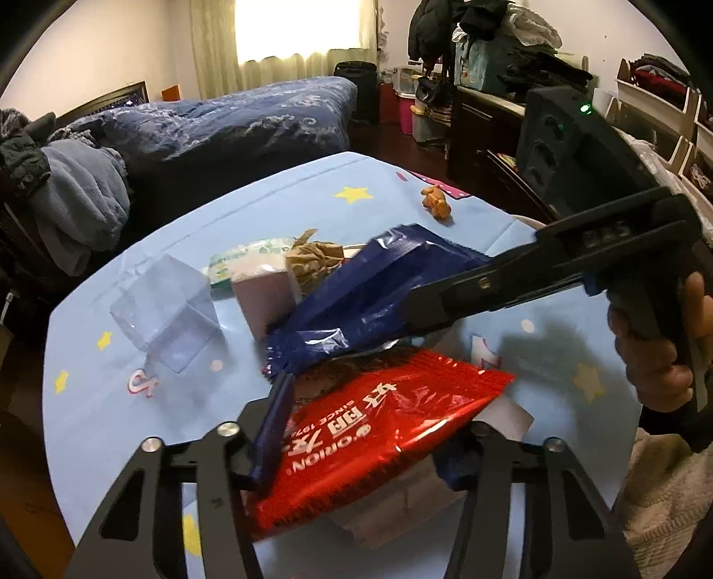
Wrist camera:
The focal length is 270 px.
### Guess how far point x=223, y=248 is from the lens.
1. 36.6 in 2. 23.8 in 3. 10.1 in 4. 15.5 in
3

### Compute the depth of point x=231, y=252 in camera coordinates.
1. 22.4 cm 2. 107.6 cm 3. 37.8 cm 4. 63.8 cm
1

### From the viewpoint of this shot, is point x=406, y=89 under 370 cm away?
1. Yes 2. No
1

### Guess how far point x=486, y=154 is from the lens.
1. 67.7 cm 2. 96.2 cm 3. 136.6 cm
2

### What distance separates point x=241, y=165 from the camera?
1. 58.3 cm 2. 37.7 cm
1

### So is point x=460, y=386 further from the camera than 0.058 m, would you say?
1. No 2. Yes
2

